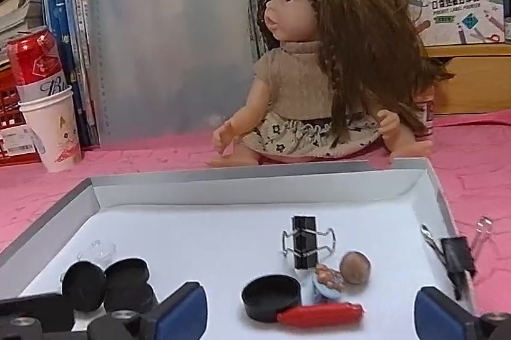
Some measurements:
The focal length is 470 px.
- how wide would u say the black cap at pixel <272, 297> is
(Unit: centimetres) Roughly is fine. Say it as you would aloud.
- three centimetres
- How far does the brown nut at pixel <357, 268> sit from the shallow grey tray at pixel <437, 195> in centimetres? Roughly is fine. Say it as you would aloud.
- eight centimetres
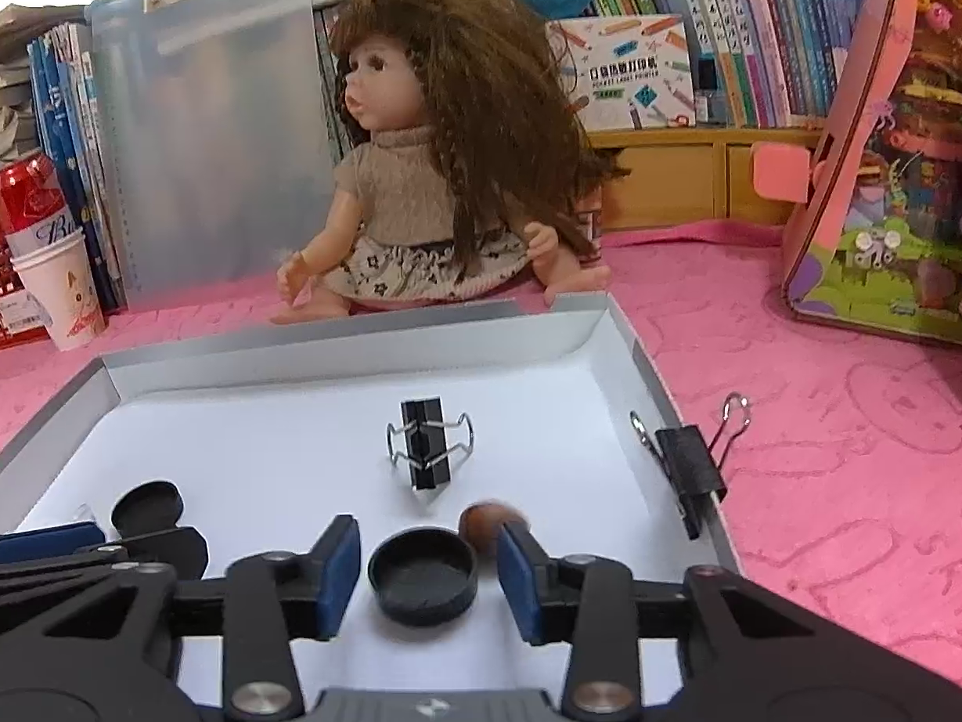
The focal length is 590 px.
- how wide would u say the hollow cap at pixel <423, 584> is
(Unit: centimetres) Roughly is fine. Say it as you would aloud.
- three centimetres
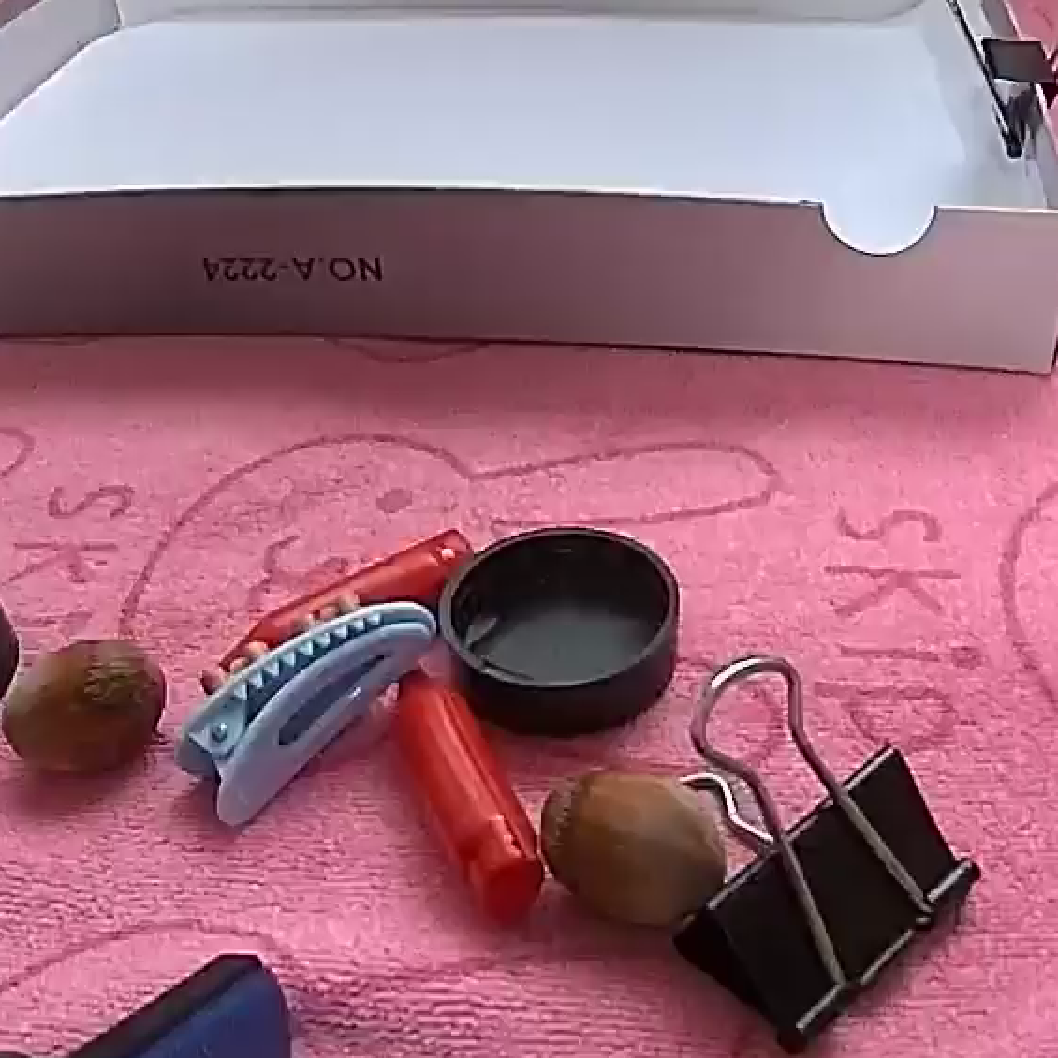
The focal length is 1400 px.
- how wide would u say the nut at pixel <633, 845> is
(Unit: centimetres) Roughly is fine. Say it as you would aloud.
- two centimetres
